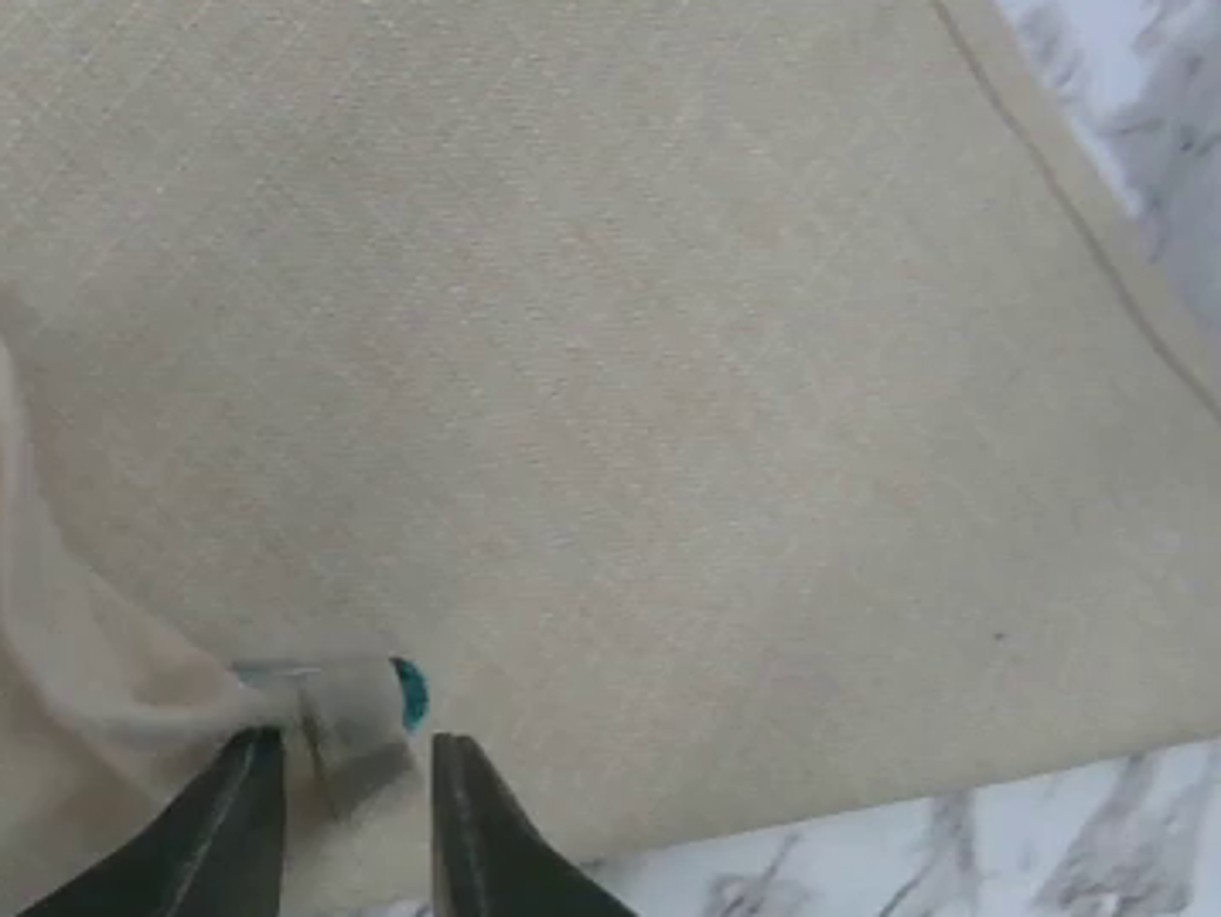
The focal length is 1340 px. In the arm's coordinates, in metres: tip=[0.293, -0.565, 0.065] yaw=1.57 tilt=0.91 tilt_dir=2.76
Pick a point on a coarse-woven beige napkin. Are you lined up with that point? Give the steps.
Coarse-woven beige napkin: pixel (520, 219)
Spot straight below the gripper: (354, 763)
Error right in the image: about 0.042 m
Error up in the image: about 0.071 m
Image right, in the arm's axes = (cos(yaw), sin(yaw)) = (cos(1.57), sin(1.57)) = (0.001, 1.000)
Image up, in the arm's axes = (-sin(yaw), cos(yaw)) = (-1.000, 0.001)
Move = error right * image right + error up * image up = 0.042 * (0.001, 1.000) + 0.071 * (-1.000, 0.001) = (-0.071, 0.042) m
New position = tip + move = (0.293, -0.565) + (-0.071, 0.042) = (0.222, -0.523) m
Distance to move = sqrt((-0.071)^2 + 0.042^2) = 0.082 m
Lined up (within 0.02 m)? 0.082 >= 0.02, so no
